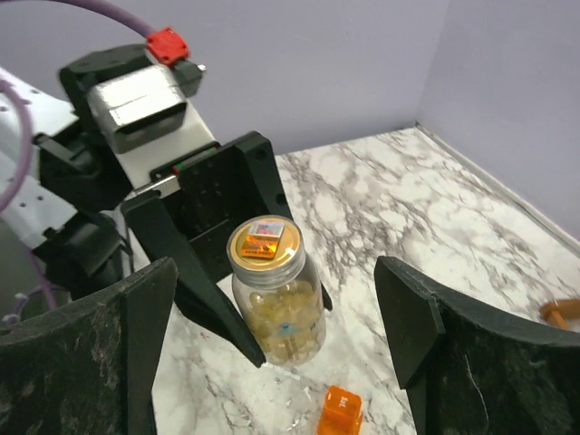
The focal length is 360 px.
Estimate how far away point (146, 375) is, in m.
0.116
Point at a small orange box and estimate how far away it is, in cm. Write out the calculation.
Pixel: (341, 417)
Opposite edges: (322, 409), (361, 420)
Apparent size = √((361 - 322)² + (420 - 409)²) = 41 px
Physical size ≈ 4.4 cm
Depth = focal length × physical size / apparent size = 360 × 4.4 / 41 = 38.6 cm
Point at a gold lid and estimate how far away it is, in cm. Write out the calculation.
Pixel: (291, 239)
Opposite edges: (229, 250), (300, 236)
Apparent size = √((300 - 229)² + (250 - 236)²) = 72 px
Physical size ≈ 3.7 cm
Depth = focal length × physical size / apparent size = 360 × 3.7 / 72 = 18.5 cm
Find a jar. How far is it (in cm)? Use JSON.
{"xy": [276, 287], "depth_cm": 17.7}
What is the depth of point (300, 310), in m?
0.189
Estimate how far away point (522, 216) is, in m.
0.675
